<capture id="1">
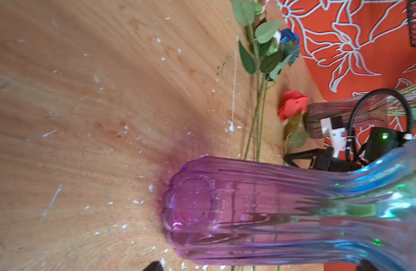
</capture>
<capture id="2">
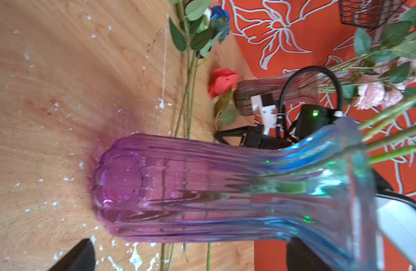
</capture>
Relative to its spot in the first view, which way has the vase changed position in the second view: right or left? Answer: Left
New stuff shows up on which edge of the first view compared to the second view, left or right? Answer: Left
